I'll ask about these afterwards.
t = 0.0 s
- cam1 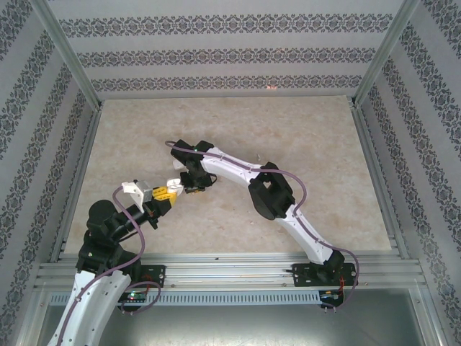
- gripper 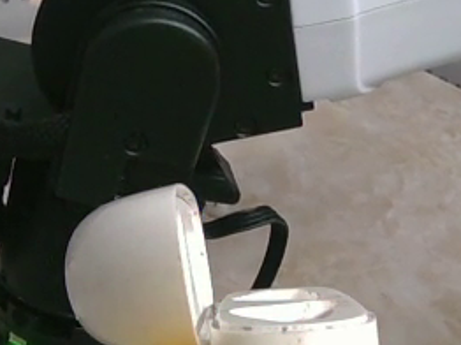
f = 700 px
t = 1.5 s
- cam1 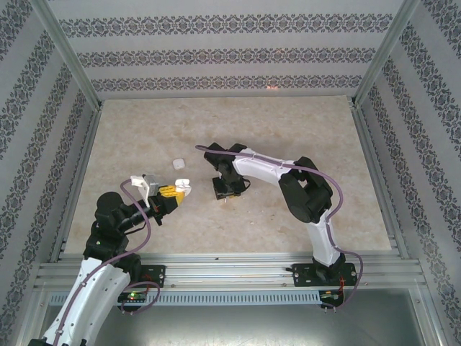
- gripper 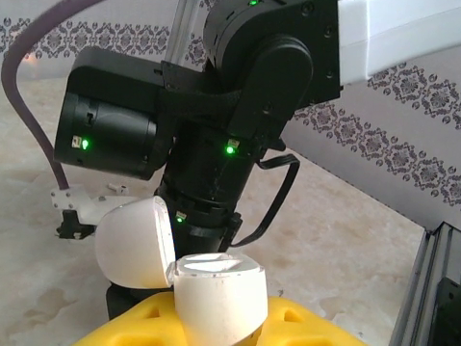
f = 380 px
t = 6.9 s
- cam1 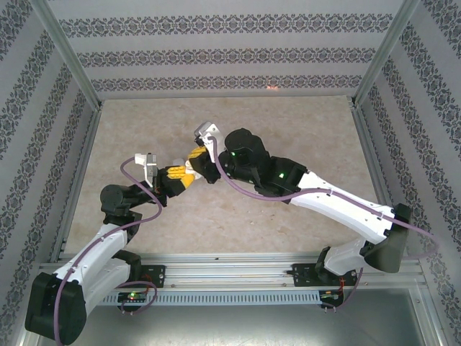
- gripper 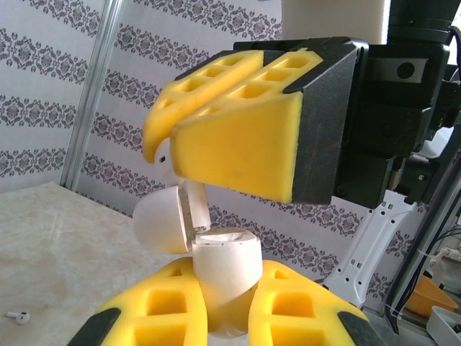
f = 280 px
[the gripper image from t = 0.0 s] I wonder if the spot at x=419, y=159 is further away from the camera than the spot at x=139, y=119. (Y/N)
Y.
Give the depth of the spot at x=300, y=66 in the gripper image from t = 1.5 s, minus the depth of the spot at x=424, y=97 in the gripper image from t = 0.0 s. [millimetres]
-590 millimetres.
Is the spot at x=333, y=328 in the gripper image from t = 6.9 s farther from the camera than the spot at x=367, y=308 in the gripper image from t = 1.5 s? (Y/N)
N.
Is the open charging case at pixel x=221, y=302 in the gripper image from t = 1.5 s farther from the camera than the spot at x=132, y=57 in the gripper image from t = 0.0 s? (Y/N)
N.
